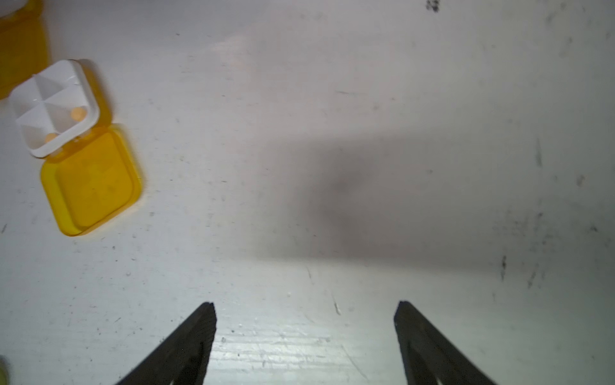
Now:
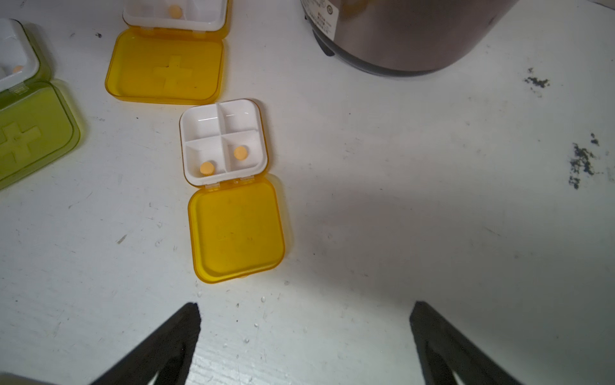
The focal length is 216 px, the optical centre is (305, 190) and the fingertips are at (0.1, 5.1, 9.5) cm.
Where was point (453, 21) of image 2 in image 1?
out of view
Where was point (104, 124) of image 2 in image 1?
out of view
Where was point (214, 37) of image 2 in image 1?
[26, 15]
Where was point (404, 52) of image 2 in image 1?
out of view
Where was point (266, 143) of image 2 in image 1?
[99, 95]
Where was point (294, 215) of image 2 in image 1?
[145, 152]
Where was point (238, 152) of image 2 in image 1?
[75, 113]
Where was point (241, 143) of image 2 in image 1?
[77, 105]
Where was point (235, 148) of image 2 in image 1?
[71, 111]
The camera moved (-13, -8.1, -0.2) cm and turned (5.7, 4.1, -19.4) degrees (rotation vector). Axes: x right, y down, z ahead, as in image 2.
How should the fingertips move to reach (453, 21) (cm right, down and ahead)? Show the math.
Same point in image 1: out of view, so can't triangulate
Depth by eye ≈ 14.4 cm
Right of the camera ≈ 9.9 cm
Down from the camera ≈ -10.5 cm
From the fingertips = (right, down, depth) - fingertips = (9.9, -10.5, 14.4) - (0.1, 5.1, 9.5) = (9.8, -15.6, 4.9) cm
Between the fingers? no
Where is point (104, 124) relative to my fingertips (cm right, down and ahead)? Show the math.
Same point in image 1: out of view, so can't triangulate
Depth by eye ≈ 19.4 cm
Right of the camera ≈ -18.2 cm
Down from the camera ≈ -5.5 cm
From the fingertips = (right, down, depth) - fingertips = (-18.2, -5.5, 19.4) - (0.1, 5.1, 9.5) = (-18.3, -10.6, 9.9) cm
Between the fingers? no
